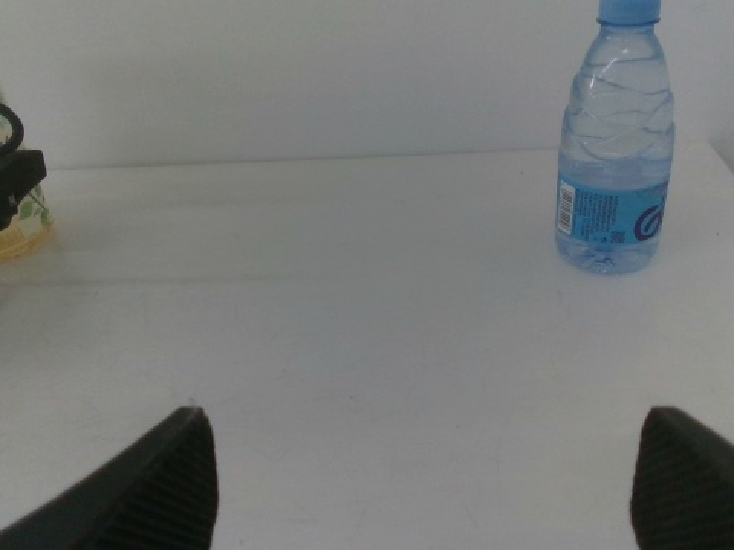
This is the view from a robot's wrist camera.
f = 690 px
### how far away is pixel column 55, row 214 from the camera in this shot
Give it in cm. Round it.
58 cm

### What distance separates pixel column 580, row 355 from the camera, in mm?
371 mm

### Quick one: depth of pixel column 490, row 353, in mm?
378 mm

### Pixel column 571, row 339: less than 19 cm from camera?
nope

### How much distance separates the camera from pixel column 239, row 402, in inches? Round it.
14 in

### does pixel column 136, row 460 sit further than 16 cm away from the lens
nope

